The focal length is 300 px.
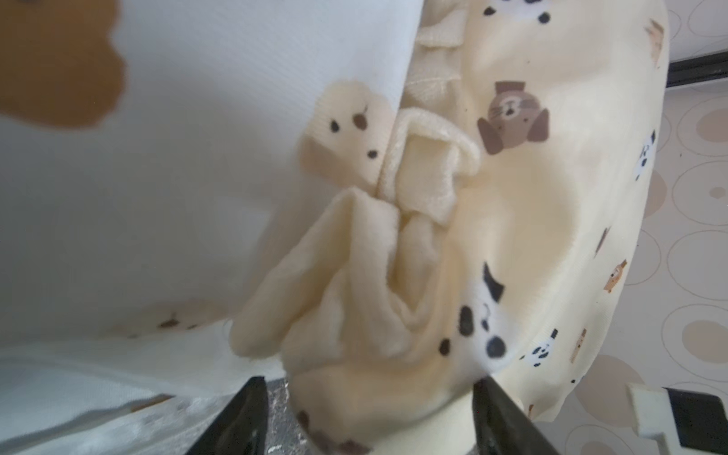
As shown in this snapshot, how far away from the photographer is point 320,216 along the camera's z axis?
0.095 meters

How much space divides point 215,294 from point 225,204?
2.9 cm

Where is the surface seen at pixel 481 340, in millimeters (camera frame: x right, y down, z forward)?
(34, 30, 87)

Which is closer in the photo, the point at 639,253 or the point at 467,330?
the point at 467,330

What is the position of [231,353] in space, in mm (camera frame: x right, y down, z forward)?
(-49, 44, 114)

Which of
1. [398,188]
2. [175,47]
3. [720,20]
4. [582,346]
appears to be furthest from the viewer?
[720,20]

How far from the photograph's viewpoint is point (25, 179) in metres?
0.048

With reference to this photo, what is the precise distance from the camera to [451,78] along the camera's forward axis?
0.123 m

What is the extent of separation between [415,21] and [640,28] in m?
0.142

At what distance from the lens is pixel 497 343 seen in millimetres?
90

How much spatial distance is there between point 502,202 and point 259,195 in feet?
0.283

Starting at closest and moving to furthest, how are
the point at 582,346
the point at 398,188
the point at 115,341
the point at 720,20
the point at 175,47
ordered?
the point at 175,47 → the point at 115,341 → the point at 398,188 → the point at 582,346 → the point at 720,20

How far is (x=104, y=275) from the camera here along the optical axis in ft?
0.213

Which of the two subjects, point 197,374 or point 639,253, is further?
point 639,253

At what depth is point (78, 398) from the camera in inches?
4.30

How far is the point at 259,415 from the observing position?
3.53 inches

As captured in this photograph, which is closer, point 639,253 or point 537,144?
point 537,144

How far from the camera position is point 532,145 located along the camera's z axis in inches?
4.58

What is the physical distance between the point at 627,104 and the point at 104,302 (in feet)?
0.690

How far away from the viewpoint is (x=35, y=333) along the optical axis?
6.5 cm

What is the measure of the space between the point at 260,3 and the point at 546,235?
0.368 feet

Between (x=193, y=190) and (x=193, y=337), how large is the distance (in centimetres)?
5.5

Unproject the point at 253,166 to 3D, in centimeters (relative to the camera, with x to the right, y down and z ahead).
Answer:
(-2.8, -1.5, 7.7)
